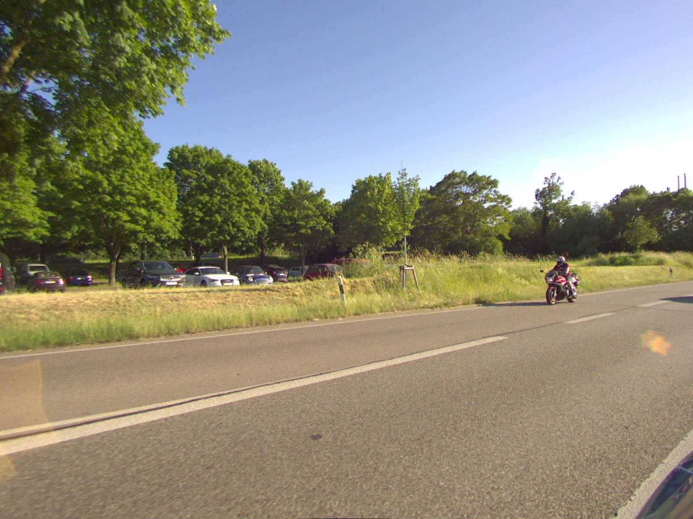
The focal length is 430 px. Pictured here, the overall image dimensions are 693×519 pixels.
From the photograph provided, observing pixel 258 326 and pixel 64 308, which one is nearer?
pixel 258 326

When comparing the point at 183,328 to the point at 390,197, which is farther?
the point at 390,197

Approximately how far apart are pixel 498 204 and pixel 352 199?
28.6 metres

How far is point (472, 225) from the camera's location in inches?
2714

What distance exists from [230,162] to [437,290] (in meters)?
27.9

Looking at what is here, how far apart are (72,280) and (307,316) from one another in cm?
2932

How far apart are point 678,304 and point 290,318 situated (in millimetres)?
12784

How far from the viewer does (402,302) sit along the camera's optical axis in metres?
13.1

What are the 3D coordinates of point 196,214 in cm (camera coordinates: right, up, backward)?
(-1257, 364, -3590)

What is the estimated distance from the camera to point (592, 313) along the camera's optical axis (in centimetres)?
1161

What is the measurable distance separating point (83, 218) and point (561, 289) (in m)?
33.6

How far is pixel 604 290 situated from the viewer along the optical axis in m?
20.9

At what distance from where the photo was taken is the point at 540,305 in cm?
1427

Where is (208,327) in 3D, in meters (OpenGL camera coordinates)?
(-3.11, -1.47, -9.69)

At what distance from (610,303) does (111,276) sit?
32.9m

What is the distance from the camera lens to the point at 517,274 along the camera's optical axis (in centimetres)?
2420

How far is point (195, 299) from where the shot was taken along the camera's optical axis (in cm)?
1310

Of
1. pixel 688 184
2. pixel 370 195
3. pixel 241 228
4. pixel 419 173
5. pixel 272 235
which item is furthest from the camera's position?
pixel 688 184

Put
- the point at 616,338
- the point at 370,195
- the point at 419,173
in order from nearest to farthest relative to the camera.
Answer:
the point at 616,338 < the point at 419,173 < the point at 370,195

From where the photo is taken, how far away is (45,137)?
1213 centimetres

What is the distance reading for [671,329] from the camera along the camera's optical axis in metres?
9.20

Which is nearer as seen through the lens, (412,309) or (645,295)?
(412,309)

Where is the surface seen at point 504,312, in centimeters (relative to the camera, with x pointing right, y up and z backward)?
(451, -145, -1233)
